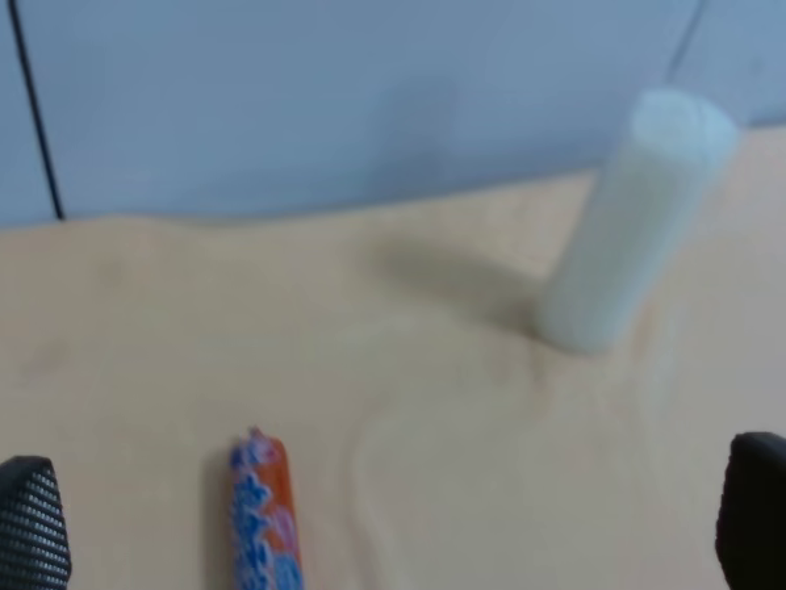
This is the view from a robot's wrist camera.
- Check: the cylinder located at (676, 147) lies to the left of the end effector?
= No.
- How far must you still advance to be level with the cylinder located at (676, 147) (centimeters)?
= 23.9
